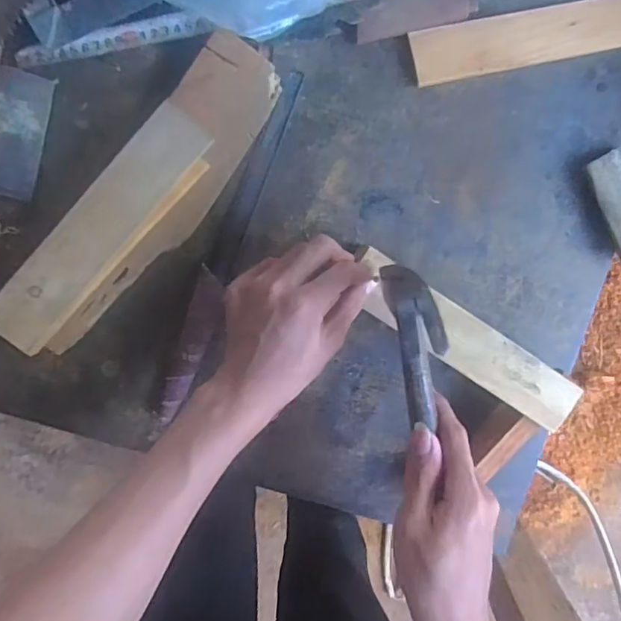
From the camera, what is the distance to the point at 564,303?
498 millimetres

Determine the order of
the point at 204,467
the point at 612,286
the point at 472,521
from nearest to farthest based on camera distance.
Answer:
the point at 472,521, the point at 204,467, the point at 612,286

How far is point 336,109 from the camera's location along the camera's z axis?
18.92 inches

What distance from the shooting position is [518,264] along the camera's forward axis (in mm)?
497

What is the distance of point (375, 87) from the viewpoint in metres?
0.48

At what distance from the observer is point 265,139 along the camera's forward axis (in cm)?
48.3

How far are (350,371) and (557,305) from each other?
0.693 feet

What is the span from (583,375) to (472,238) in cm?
90.8

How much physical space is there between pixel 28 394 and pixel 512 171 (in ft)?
1.61

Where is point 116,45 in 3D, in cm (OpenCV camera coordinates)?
(-16.5, -22.9, 46.8)

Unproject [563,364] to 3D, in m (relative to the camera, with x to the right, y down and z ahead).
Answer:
(0.249, 0.053, 0.504)

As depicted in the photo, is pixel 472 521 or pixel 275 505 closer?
pixel 472 521

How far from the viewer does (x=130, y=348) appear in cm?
50.4

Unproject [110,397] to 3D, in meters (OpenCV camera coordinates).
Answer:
(-0.180, 0.078, 0.514)

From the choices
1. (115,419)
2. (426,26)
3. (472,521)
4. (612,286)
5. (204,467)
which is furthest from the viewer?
(612,286)

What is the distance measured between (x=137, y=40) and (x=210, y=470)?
0.36 m

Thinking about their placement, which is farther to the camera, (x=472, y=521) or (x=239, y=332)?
(x=239, y=332)

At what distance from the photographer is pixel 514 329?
0.50m

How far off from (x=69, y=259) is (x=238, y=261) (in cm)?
13.6

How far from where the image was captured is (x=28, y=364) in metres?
0.51

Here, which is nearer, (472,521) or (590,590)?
(472,521)

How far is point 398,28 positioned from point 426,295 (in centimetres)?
27.3

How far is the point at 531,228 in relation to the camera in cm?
49.2
